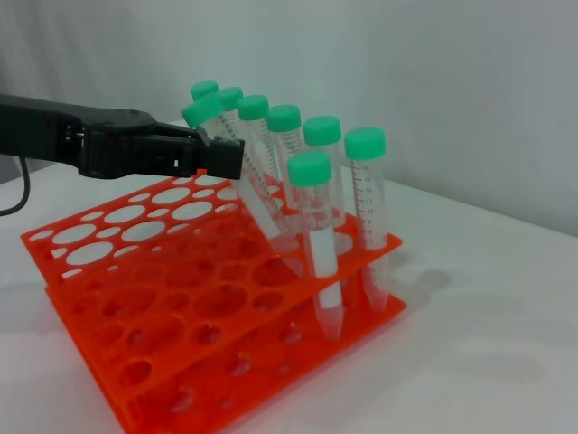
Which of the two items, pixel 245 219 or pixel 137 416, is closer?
pixel 137 416

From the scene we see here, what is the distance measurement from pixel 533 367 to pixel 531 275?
8.2 cm

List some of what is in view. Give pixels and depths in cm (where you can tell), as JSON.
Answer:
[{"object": "rack", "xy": [109, 303], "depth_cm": 29.7}, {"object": "tilted tube", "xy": [203, 110]}]

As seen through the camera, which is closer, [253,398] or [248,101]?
[253,398]

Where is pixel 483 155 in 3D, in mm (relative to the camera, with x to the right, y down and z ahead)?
(146, -48, 425)

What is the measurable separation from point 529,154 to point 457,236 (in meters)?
0.077

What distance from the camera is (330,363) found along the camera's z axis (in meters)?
0.306

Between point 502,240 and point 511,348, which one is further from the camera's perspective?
point 502,240

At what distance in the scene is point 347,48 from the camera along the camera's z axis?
1.581ft

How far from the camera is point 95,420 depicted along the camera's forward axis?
292 millimetres

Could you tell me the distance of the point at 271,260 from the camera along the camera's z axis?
31.8 cm

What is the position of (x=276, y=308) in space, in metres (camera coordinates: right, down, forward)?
(-0.009, 0.045, 0.270)

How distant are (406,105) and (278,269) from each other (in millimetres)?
219

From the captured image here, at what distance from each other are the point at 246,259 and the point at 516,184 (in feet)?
0.729

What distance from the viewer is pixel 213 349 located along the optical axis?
25.2cm

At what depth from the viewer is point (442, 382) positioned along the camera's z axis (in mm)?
285

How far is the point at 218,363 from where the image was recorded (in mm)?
303

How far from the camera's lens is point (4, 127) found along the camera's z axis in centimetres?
25.2
